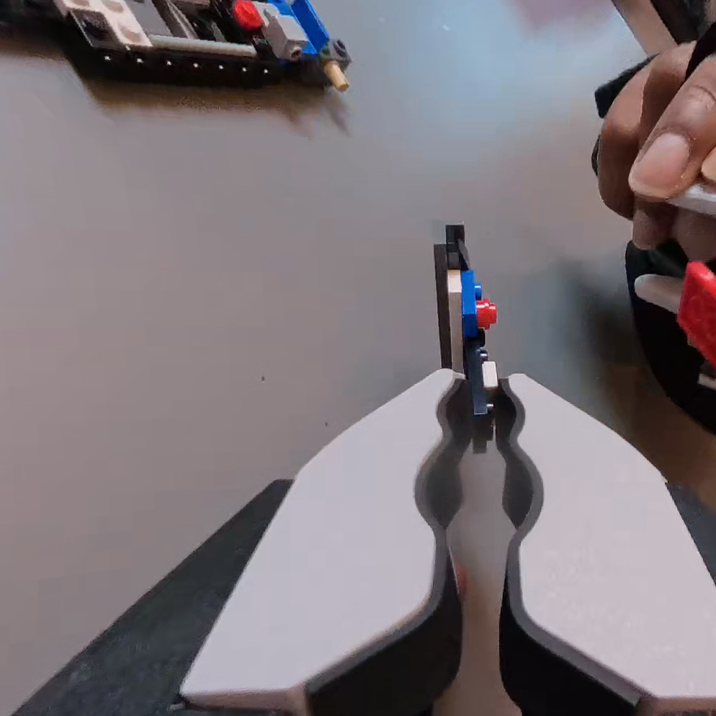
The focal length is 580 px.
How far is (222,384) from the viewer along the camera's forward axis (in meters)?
0.152

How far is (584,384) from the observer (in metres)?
0.249

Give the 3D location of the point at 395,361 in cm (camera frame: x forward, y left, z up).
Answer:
(18.8, -1.4, -0.3)

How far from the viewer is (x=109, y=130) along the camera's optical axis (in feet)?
0.552

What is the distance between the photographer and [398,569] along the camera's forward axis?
7.6 centimetres

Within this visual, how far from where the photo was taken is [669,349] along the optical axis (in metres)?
0.294

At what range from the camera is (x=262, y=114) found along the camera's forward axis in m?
0.204

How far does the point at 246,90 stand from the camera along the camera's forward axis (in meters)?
0.204

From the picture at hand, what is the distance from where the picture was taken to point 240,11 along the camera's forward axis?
193mm

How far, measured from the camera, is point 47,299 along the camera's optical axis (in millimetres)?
140

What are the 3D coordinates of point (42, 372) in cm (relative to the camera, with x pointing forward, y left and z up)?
(13.3, 5.9, -0.5)
